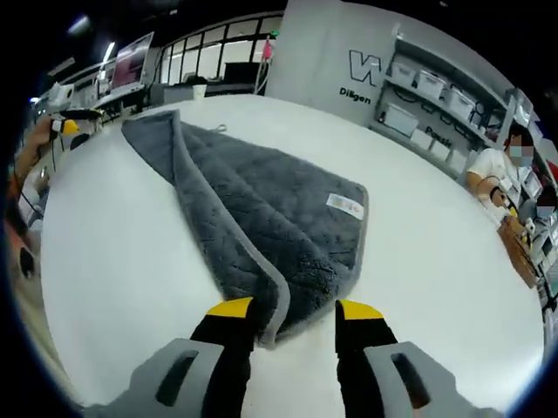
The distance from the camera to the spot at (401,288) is 161 mm.
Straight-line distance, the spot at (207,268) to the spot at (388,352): 143 mm.
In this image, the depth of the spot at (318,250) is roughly 152 mm.
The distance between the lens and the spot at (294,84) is 2218 mm.
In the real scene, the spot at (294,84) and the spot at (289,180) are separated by 2744 mm, point to point.
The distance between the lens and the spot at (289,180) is 255 mm.
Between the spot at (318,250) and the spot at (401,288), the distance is 109 mm.
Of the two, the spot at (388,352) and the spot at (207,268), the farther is the spot at (207,268).
